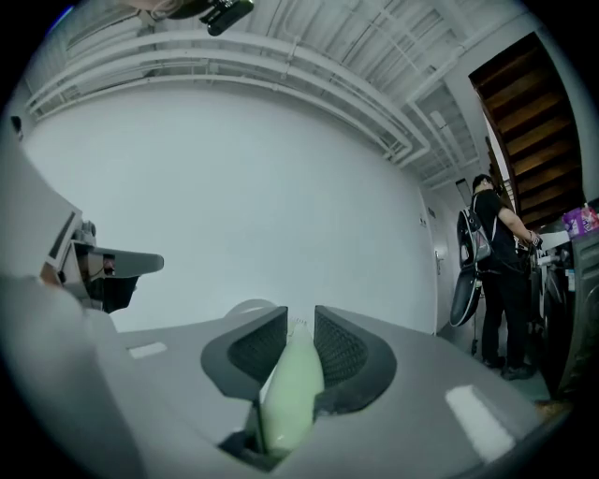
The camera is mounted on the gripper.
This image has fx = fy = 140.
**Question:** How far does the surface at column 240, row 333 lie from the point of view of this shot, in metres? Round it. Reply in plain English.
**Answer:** The range from the camera to the surface at column 240, row 333 is 0.06 m.

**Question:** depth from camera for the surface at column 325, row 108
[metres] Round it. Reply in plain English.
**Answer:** From the viewpoint of this photo, the surface at column 325, row 108 is 1.14 m away.

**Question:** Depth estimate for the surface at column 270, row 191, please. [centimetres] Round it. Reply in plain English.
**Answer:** The surface at column 270, row 191 is at a depth of 74 cm.

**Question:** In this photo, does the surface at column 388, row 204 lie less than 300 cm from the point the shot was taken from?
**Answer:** Yes

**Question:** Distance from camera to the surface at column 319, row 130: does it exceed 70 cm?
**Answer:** Yes

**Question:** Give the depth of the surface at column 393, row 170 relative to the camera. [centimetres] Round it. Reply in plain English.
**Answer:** The z-distance from the camera to the surface at column 393, row 170 is 147 cm.

